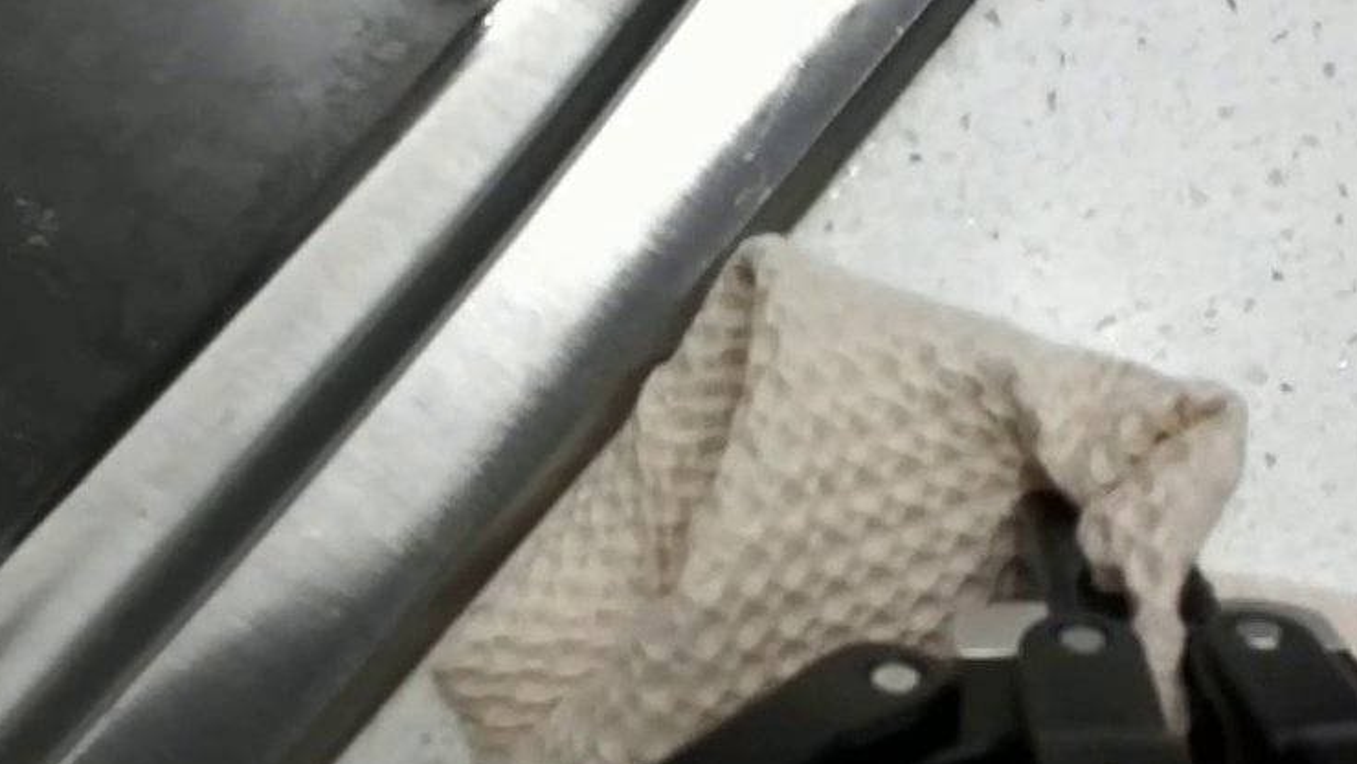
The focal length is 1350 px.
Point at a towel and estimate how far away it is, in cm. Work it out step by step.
Location: (841, 469)
Edges: (498, 574), (1243, 424)
Span in pixels = √((1243 - 498)² + (574 - 424)²) = 760 px
True span ≈ 10.1 cm
Depth = focal length · true span / span in pixels = 1350 · 10.1 / 760 = 17.9 cm
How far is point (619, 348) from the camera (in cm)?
19.3
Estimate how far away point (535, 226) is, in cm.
18.9
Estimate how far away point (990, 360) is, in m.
0.17
